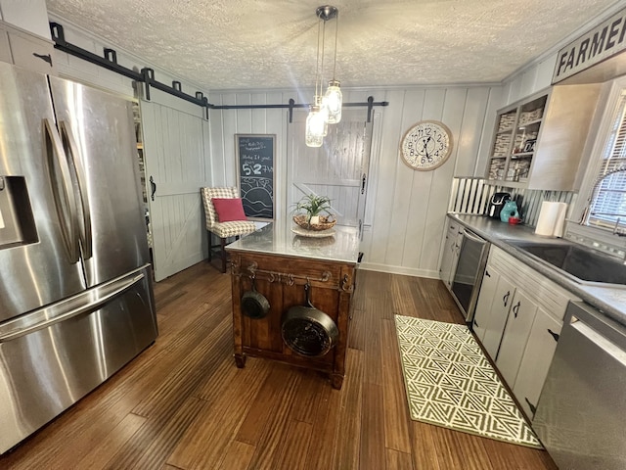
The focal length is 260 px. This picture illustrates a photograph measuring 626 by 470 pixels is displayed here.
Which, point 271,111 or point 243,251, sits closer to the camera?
point 243,251

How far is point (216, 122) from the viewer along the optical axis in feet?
12.9

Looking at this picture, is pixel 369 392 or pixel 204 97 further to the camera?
pixel 204 97

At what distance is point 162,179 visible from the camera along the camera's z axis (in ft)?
10.2

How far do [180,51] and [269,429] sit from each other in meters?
3.21

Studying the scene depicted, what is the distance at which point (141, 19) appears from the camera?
76.2 inches

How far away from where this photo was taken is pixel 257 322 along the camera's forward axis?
1763 mm

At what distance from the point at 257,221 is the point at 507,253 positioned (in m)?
3.19

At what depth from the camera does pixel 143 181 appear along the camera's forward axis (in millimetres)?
3016

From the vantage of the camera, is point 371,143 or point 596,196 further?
point 371,143

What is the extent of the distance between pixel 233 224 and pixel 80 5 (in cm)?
237

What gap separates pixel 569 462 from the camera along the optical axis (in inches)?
46.9

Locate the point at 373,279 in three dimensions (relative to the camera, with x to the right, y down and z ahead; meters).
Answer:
(0.82, 0.61, 3.51)

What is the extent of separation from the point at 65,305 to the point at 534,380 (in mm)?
2688

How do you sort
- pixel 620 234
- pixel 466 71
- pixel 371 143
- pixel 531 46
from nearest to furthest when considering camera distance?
pixel 620 234 → pixel 531 46 → pixel 466 71 → pixel 371 143

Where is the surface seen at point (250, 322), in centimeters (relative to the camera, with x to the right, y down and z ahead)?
(-43, 61, 178)

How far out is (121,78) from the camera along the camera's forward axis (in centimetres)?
259

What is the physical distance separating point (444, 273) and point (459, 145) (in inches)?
64.6

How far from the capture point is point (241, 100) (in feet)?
12.4

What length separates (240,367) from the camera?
1885mm

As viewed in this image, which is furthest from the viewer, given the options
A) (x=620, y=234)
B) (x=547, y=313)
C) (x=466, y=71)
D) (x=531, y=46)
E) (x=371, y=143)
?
(x=371, y=143)

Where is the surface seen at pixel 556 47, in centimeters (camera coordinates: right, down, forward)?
(197, -152, 208)

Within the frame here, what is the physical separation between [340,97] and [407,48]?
1082mm
